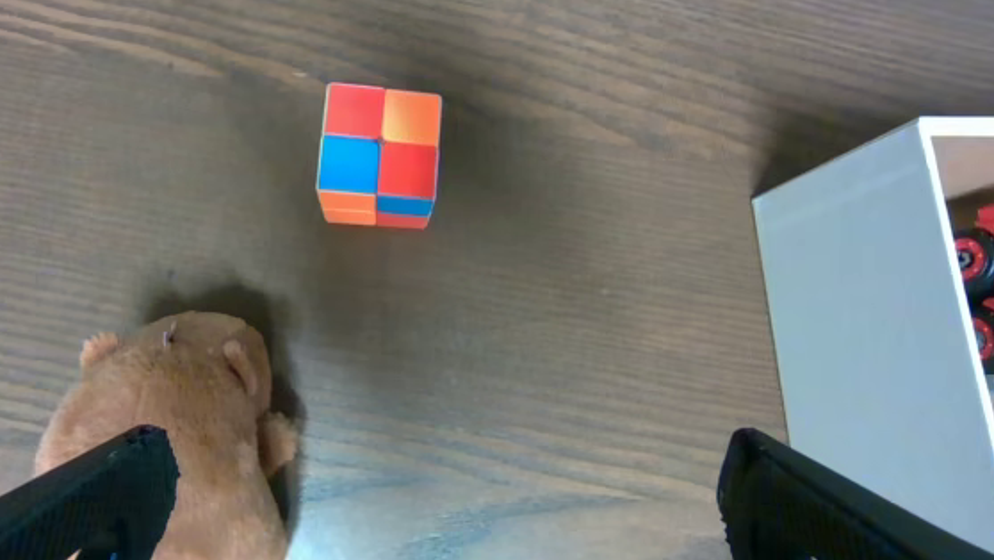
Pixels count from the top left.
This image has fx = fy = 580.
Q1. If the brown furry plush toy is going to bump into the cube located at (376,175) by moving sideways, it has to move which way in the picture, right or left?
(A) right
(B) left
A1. A

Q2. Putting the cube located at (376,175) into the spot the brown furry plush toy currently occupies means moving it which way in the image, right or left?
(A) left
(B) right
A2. A

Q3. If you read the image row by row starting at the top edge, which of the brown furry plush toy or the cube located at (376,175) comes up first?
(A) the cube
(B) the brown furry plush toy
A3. A

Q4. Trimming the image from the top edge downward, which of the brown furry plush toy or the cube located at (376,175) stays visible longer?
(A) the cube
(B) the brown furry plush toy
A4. B

